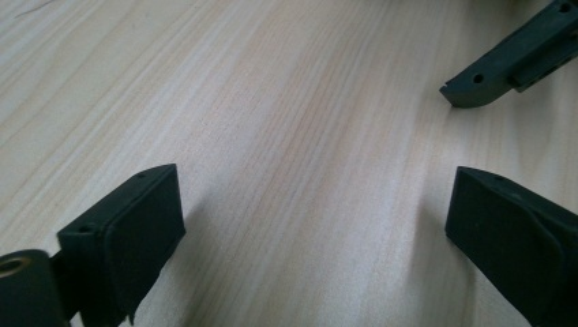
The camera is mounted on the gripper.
How far away from the viewer does the spot at x=37, y=106 sit? No need to be exact.
=> ~121 millimetres
How far away from the viewer does the spot at x=210, y=262 sit? No need to be exact.
=> ~94 millimetres
How far away from the viewer does the spot at x=124, y=94 sit? No need to be exact.
=> ~125 millimetres
